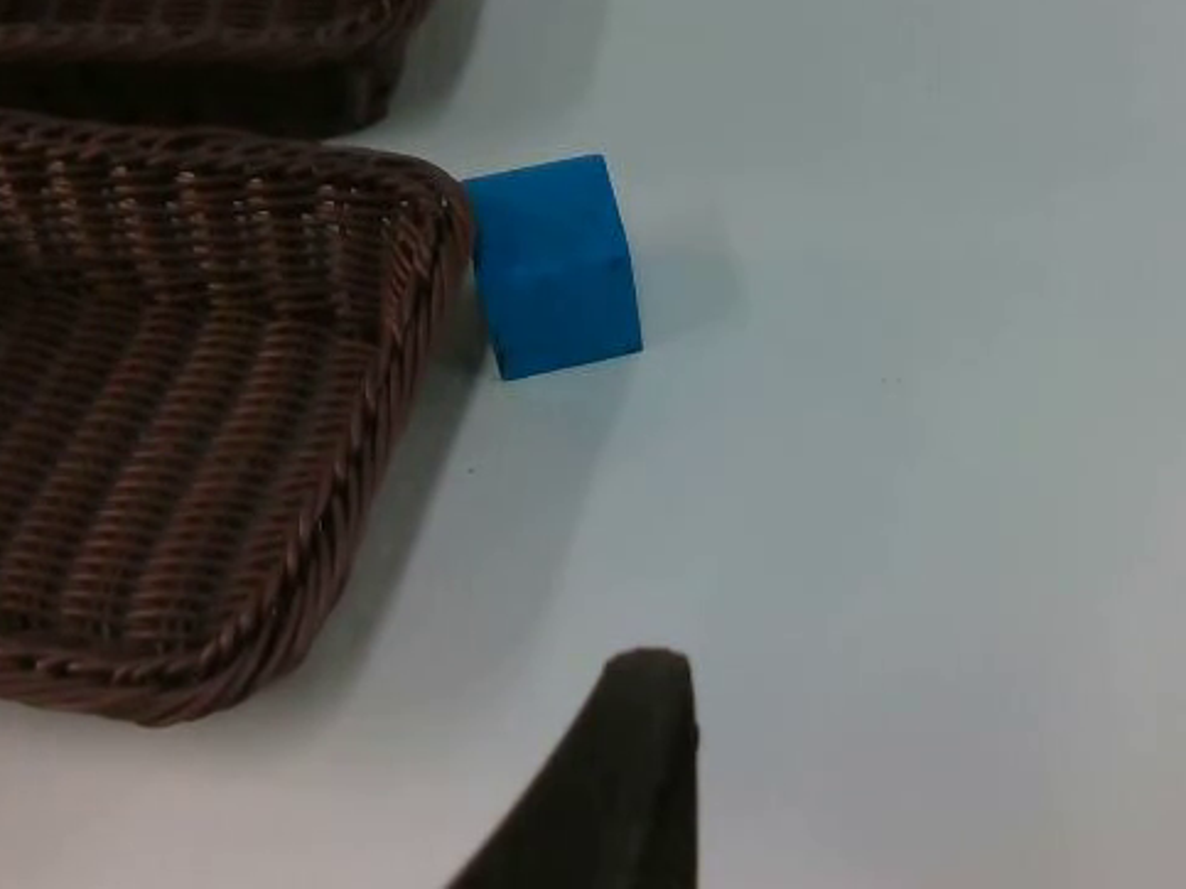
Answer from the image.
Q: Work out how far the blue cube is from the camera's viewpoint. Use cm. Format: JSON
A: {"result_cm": 46.9}
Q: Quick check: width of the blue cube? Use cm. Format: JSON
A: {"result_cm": 4.8}
